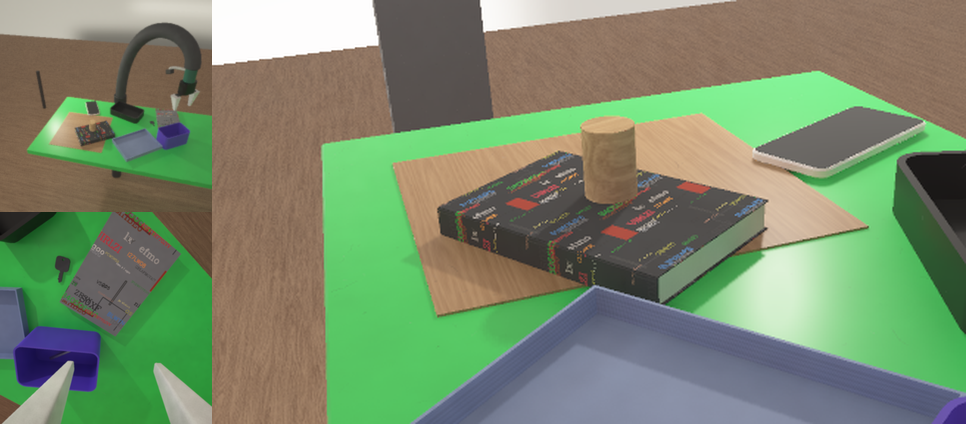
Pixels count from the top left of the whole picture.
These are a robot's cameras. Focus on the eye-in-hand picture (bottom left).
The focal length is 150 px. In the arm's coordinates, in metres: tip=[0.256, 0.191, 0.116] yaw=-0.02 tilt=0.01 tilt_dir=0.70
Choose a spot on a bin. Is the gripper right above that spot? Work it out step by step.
Bin: at (61, 339)
Spot straight below the gripper: (110, 323)
Error right in the picture ≈ -0.090 m
Error up in the picture ≈ -0.021 m
Picture right, in the arm's axes = (cos(yaw), sin(yaw)) = (cos(-0.02), sin(-0.02)) = (1.000, -0.020)
Picture up, in the arm's axes = (-sin(yaw), cos(yaw)) = (0.020, 1.000)
Move = error right * picture right + error up * picture up = -0.090 * (1.000, -0.020) + (-0.021) * (0.020, 1.000) = (-0.090, -0.019) m
Goal = tip + move = (0.256, 0.191) + (-0.090, -0.019) = (0.166, 0.172) m
Length of the move = sqrt((-0.090)^2 + (-0.019)^2) = 0.092 m
Lined up (within 0.02 m)? 0.092 >= 0.02, so no
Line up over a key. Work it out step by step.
Key: at (62, 266)
Spot straight below the gripper: (110, 323)
Error right in the picture ≈ -0.090 m
Error up in the picture ≈ 0.104 m
Picture right, in the arm's axes = (cos(yaw), sin(yaw)) = (cos(-0.02), sin(-0.02)) = (1.000, -0.020)
Picture up, in the arm's axes = (-sin(yaw), cos(yaw)) = (0.020, 1.000)
Move = error right * picture right + error up * picture up = -0.090 * (1.000, -0.020) + 0.104 * (0.020, 1.000) = (-0.088, 0.106) m
Goal = tip + move = (0.256, 0.191) + (-0.088, 0.106) = (0.168, 0.297) m
Length of the move = sqrt((-0.088)^2 + 0.106^2) = 0.138 m
Lined up to begin with (within 0.02 m)? 0.138 >= 0.02, so no
